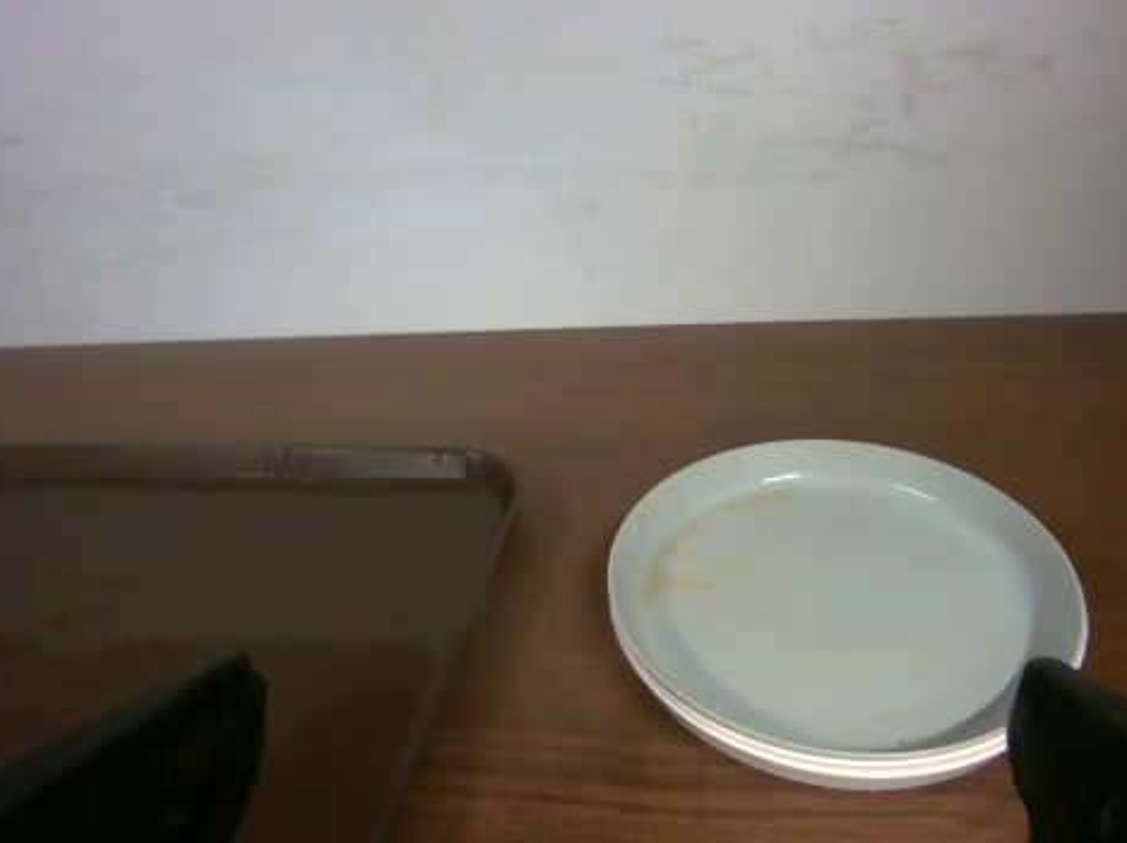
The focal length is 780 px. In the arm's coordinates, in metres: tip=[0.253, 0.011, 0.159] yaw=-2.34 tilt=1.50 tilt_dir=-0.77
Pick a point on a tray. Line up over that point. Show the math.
Tray: at (157, 577)
Spot straight below the gripper: below the image
Offset right in the image ≈ -0.249 m
Offset up in the image ≈ 0.230 m
Image right, in the arm's axes = (cos(yaw), sin(yaw)) = (cos(-2.34), sin(-2.34)) = (-0.696, -0.718)
Image up, in the arm's axes = (-sin(yaw), cos(yaw)) = (0.718, -0.696)
Move = offset right * image right + offset up * image up = -0.249 * (-0.696, -0.718) + 0.230 * (0.718, -0.696) = (0.338, 0.019) m
Target = tip + move = (0.253, 0.011) + (0.338, 0.019) = (0.591, 0.030) m
Distance to move = sqrt(0.338^2 + 0.019^2) = 0.339 m
Lined up already (within 0.02 m)? 0.339 >= 0.02, so no
